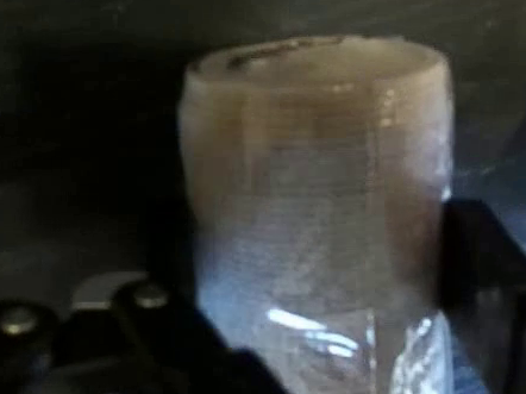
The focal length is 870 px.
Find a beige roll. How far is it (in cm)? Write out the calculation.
Position in the image: (317, 114)
Edges: (197, 239), (437, 240)
Size in pixels = √((437 - 197)² + (240 - 239)²) = 240 px
Physical size ≈ 4.4 cm
Depth = focal length × physical size / size in pixels = 870 × 4.4 / 240 = 16.0 cm
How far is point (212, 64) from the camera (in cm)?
17.0
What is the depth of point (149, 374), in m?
0.108
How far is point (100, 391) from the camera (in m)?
0.117
